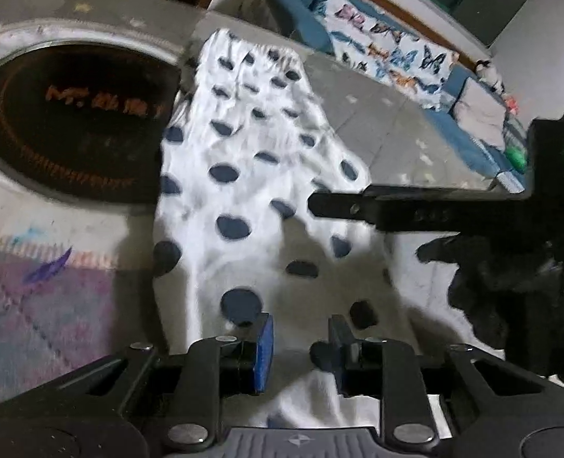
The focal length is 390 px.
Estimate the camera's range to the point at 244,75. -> About 407 mm.
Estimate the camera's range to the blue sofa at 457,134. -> About 2345 mm.
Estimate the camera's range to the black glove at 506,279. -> About 217 mm.
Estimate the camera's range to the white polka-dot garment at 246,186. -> About 272 mm.
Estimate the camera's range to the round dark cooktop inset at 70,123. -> About 251 mm.
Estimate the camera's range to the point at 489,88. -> About 2754 mm.
